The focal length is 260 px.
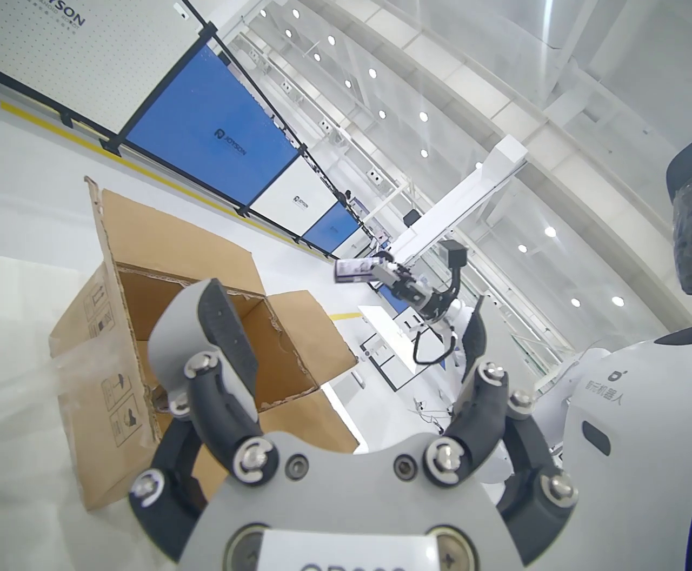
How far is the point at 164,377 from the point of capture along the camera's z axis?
3.07 inches

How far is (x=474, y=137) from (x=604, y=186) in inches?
97.71

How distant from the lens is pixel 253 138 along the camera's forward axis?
2.49 meters

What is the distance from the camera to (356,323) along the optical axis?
4.04 meters

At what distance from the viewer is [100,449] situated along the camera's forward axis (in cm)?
24.6

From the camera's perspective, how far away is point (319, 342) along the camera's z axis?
55.7 centimetres

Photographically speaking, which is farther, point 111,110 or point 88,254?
point 111,110

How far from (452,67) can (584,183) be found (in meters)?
3.14

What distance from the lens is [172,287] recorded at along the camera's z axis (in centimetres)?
40.4

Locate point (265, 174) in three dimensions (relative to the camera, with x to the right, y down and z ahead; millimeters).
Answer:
(-996, -1289, 2952)

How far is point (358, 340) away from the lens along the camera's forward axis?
356.5 cm

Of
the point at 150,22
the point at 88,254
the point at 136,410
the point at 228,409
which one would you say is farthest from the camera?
the point at 150,22

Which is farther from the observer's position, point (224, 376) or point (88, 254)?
point (88, 254)

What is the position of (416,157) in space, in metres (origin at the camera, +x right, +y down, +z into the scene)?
(1.620, -3.207, 6.411)

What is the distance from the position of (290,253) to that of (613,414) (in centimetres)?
378.5

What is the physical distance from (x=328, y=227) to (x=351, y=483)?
4769 mm

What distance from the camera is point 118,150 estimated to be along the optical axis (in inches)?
72.63

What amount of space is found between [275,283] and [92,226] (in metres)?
1.56

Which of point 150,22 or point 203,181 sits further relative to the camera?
point 203,181

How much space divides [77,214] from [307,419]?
167.1 cm

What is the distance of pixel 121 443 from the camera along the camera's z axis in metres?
0.23

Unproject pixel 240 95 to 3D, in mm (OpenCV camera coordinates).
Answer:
(-944, -1607, 2111)

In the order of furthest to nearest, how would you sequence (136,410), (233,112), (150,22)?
1. (233,112)
2. (150,22)
3. (136,410)
